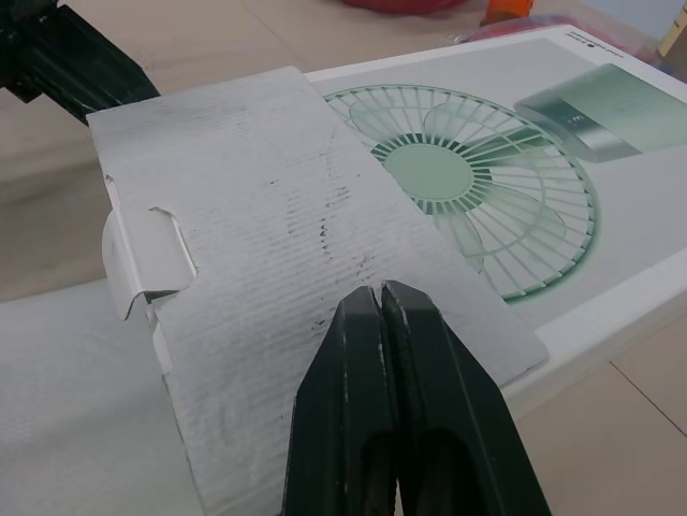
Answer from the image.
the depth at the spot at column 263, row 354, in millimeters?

The depth is 93 millimeters.

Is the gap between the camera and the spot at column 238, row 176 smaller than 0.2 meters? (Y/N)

Y

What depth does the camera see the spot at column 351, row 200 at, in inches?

Around 4.9 inches.

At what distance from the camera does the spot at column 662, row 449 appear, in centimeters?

That's 17.7 centimeters.

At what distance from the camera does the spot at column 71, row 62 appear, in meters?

Looks like 0.160 meters.

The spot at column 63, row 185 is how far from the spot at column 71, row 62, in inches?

Looks like 4.2 inches.

